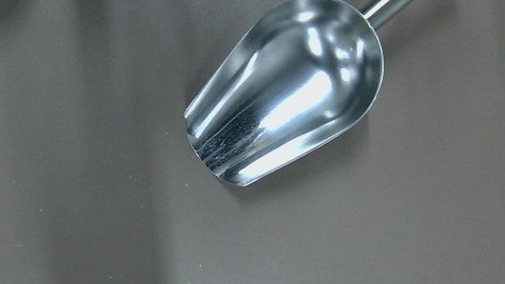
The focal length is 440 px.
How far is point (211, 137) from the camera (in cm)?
32.2
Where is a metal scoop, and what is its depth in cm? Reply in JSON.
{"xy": [301, 78], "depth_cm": 30.9}
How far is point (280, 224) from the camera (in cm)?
33.6
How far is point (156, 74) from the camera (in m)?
0.34
